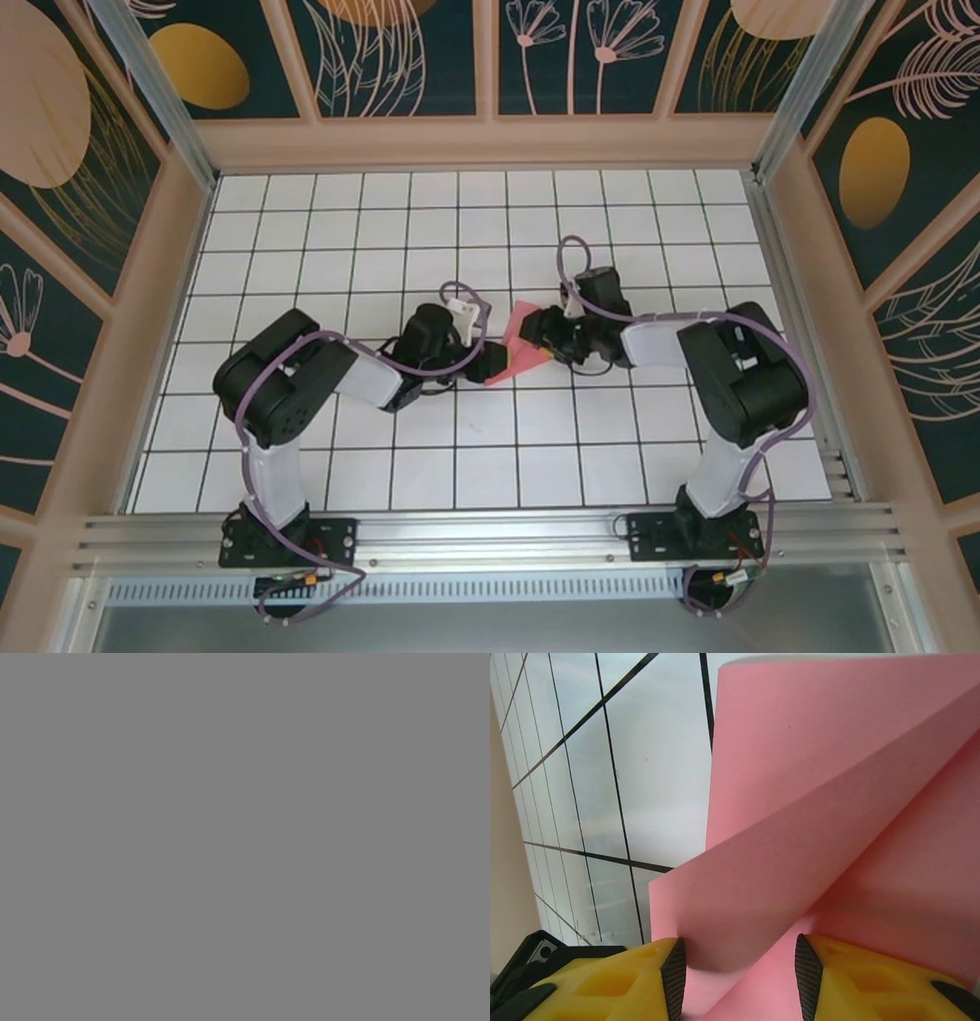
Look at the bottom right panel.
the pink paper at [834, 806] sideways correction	Right by 2 cm
